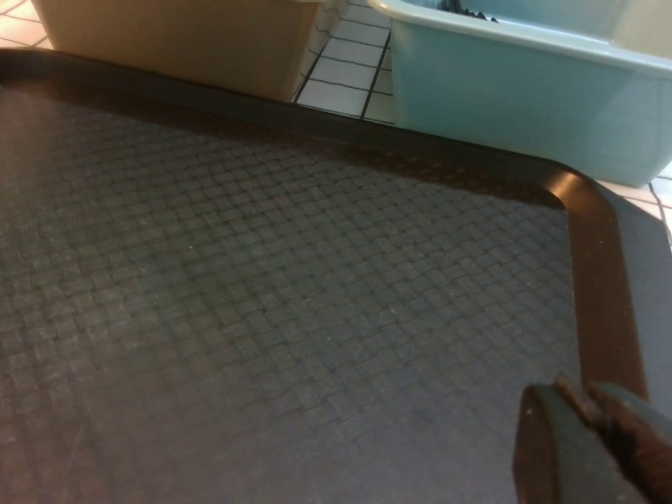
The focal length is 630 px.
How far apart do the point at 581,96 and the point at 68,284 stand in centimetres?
28.3

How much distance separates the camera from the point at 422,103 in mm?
391

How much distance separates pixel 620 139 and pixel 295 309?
0.727ft

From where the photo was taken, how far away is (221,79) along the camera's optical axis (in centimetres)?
41.4

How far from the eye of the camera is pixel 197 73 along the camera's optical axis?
1.358ft

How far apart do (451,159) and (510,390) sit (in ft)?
0.560

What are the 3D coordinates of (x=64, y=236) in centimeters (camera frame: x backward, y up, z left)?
(-31.2, 0.7, 13.2)

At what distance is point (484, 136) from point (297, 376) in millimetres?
213

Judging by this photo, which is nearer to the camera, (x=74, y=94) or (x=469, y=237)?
(x=469, y=237)

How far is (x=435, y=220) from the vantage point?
35.3cm

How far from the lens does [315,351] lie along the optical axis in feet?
0.901

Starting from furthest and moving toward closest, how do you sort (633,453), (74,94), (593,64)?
(74,94) > (593,64) > (633,453)

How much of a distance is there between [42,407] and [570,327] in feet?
0.757

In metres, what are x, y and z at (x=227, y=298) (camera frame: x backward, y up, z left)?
(-0.293, -0.022, 0.050)

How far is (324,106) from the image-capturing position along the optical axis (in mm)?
444

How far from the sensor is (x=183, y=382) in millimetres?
256

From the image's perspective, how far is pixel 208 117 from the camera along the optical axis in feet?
1.333

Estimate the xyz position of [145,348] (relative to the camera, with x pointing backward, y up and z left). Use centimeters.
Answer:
(-26.7, -4.0, 8.0)

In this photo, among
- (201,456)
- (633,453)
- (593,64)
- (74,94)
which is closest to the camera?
(633,453)

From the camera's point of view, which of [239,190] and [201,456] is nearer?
[201,456]

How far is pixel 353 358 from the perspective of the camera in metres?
0.273

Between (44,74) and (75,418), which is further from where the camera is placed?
(44,74)

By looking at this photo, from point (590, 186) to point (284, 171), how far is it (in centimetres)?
17.4
